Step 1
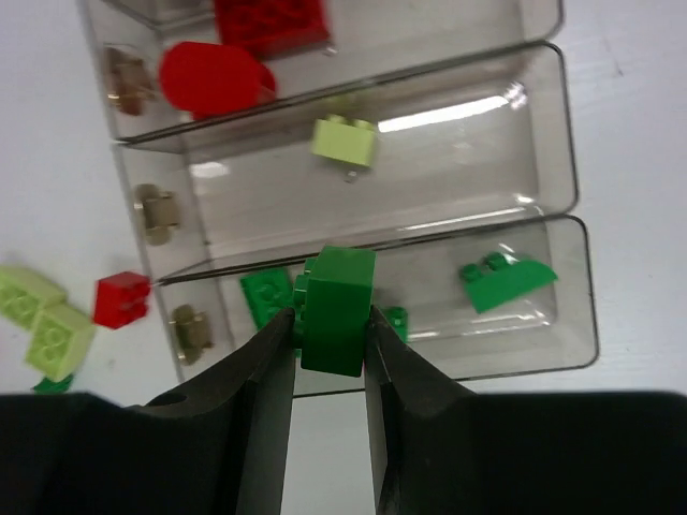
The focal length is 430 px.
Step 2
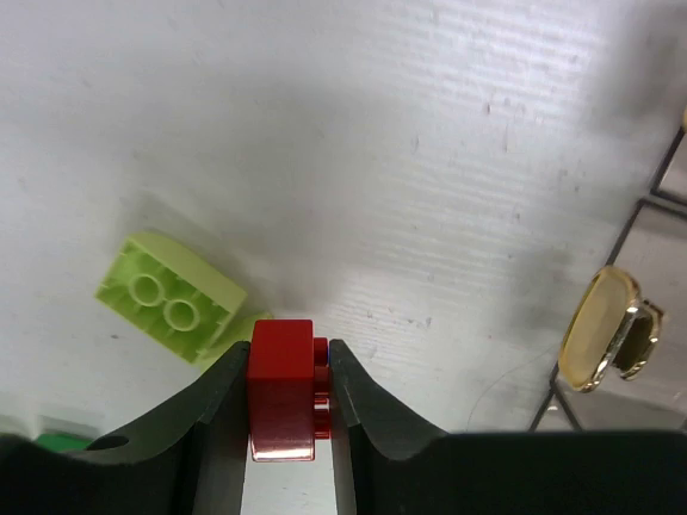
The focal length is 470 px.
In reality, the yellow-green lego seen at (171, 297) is 1.9 inches wide.
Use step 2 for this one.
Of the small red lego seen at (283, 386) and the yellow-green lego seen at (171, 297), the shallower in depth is the small red lego.
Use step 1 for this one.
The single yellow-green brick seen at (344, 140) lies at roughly 9.2 inches from the camera.
